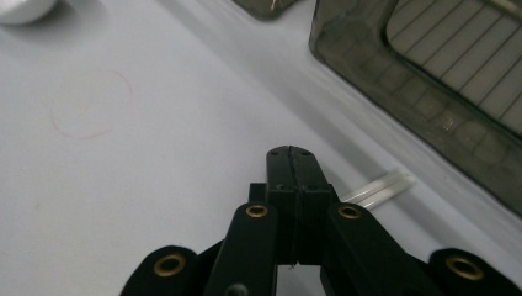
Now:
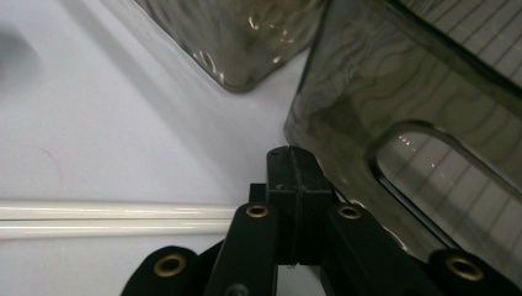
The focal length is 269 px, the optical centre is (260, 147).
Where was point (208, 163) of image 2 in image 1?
[247, 75]
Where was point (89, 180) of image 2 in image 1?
[154, 92]
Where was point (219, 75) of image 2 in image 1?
[250, 8]
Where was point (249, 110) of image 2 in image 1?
[278, 33]
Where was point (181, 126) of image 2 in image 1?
[222, 49]
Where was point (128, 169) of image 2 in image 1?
[183, 83]
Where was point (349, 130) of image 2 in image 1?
[362, 12]
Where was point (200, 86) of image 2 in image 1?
[234, 19]
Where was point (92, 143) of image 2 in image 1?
[153, 66]
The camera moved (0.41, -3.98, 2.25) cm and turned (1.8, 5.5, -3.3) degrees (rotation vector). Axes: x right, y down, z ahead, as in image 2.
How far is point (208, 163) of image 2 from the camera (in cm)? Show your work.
In image 1: (247, 75)
Lens distortion: small
With the camera's turn undone = (247, 75) rotated by (-1.8, -5.5, 3.3) degrees = (225, 82)
Disparity in y = 82 - 163 = -81 px
Pixels from centre = 82 - 147 = -65 px
Depth = (focal length · move down - pixels from centre · move ahead) / disparity = (269 · (-3.98) - (-65) · 2.25) / (-81) = (-1070.62 - (-146.25)) / (-81) = -924.37 / (-81) = 11.4 cm
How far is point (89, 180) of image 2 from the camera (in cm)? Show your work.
In image 1: (154, 92)
Lens distortion: small
With the camera's turn undone = (154, 92) rotated by (-1.8, -5.5, 3.3) degrees = (127, 92)
Disparity in y = 92 - 180 = -88 px
Pixels from centre = 92 - 147 = -55 px
Depth = (focal length · move down - pixels from centre · move ahead) / disparity = (269 · (-3.98) - (-55) · 2.25) / (-88) = (-1070.62 - (-123.75)) / (-88) = -946.87 / (-88) = 10.8 cm
